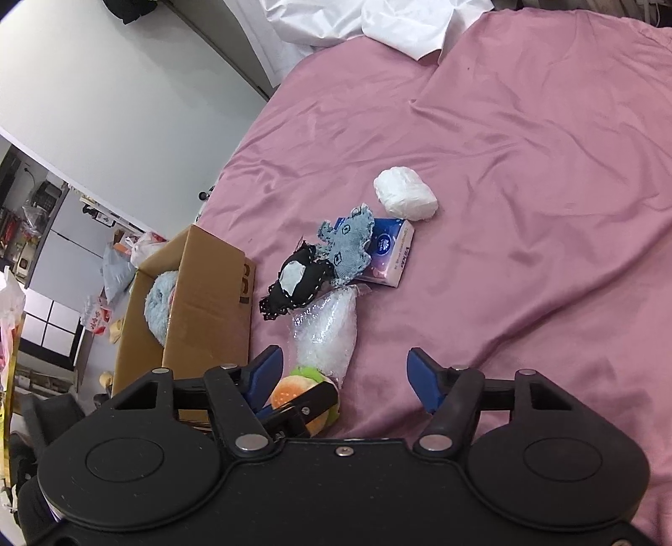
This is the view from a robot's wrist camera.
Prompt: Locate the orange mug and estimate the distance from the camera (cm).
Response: no orange mug visible

Prompt: Is point 349,260 nearer than 16 centimetres to the camera or not? True or false?
Response: false

Prompt: depth from camera for point 93,248
Response: 185.0 centimetres

Prompt: Give the pixel coordinates of a pink bedsheet.
Response: 525,168

